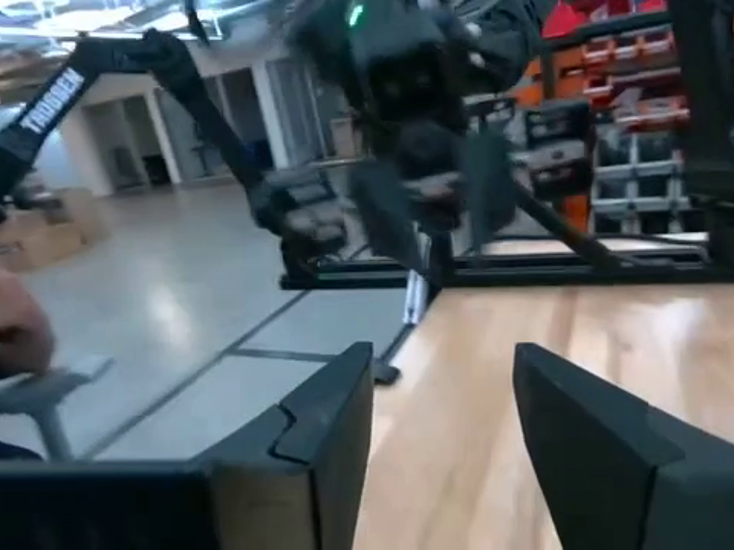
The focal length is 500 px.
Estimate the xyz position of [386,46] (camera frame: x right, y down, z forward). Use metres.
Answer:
(0.010, -0.120, 0.258)

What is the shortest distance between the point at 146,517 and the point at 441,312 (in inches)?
23.97

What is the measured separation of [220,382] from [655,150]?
2151 millimetres

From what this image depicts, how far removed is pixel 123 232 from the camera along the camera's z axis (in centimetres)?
547.6

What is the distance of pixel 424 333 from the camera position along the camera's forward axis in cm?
59.0

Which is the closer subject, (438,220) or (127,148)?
(438,220)

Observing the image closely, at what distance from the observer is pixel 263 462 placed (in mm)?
58

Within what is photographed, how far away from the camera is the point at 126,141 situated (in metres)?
5.62

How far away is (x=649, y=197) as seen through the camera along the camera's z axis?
1906 millimetres

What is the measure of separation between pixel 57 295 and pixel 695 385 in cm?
501.0

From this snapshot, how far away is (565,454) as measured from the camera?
0.257 feet

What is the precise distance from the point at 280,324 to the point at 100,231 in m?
3.54

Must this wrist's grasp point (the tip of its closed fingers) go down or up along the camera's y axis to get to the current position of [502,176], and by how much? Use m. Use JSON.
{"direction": "up", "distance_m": 0.072}

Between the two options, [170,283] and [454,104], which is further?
[170,283]

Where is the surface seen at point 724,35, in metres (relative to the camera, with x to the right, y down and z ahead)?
(0.345, -0.231, 0.455)

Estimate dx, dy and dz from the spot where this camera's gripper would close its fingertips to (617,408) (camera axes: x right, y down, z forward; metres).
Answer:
(0.020, 0.001, -0.038)

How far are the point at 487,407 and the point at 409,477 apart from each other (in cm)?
10.2

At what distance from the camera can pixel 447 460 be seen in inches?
15.14

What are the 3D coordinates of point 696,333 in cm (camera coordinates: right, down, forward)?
(32.6, 5.8, 46.7)

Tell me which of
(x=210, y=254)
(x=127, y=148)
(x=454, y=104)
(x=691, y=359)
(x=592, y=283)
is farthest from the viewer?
(x=127, y=148)

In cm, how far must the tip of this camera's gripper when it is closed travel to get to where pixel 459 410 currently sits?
35.2

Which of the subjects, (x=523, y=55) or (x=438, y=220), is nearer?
(x=438, y=220)

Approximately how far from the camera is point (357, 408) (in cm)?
8.2

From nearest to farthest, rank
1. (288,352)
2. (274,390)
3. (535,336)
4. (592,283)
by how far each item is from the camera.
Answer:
1. (535,336)
2. (592,283)
3. (274,390)
4. (288,352)

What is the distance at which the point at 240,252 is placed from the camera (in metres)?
4.55

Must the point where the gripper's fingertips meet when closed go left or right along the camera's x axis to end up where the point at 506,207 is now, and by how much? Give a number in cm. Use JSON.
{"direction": "right", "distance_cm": 5.9}

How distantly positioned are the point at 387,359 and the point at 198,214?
5349 millimetres
